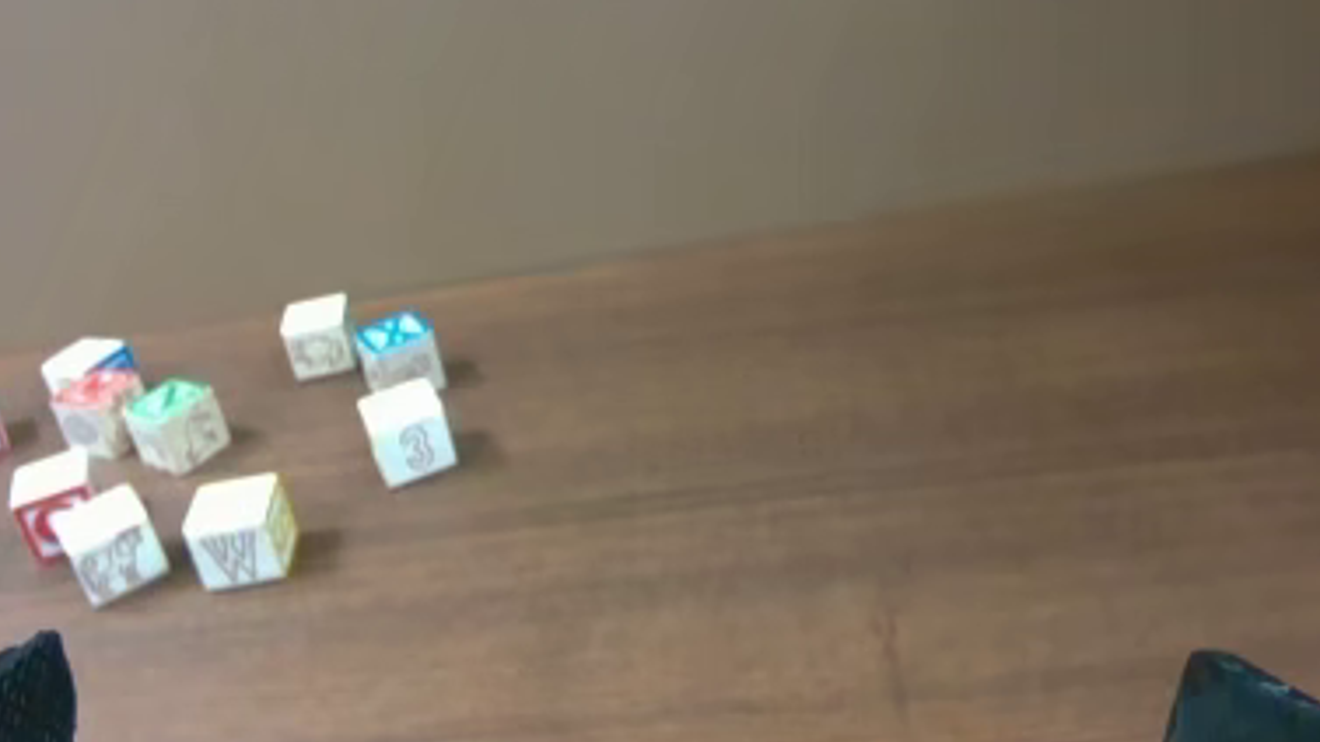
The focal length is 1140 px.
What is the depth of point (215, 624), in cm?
40.5
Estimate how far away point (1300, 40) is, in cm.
58.7
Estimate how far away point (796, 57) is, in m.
0.59
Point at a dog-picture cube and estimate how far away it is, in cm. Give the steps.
Pixel: (106, 530)
Edges: (90, 502), (133, 589)
Size in pixels = sqrt((133 - 90)^2 + (589 - 502)^2) = 97 px
Physical size: about 3.7 cm
Depth = focal length * physical size / size in pixels = 1140 * 3.7 / 97 = 43.5 cm
